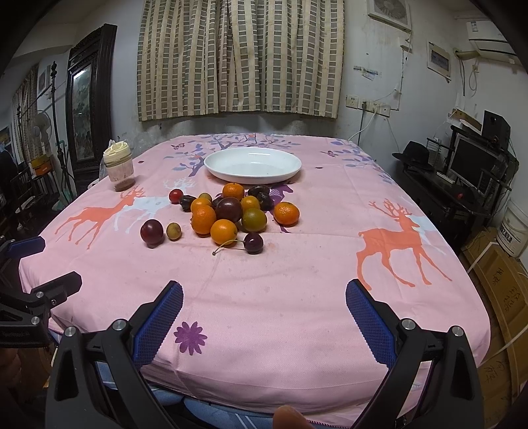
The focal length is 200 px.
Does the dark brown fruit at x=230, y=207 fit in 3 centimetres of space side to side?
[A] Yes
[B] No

[B]

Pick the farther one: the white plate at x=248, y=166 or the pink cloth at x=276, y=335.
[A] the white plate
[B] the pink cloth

[A]

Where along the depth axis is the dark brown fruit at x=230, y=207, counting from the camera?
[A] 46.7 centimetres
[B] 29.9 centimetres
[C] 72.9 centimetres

[B]

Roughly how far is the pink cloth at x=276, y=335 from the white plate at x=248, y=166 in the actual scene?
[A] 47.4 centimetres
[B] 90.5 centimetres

[A]

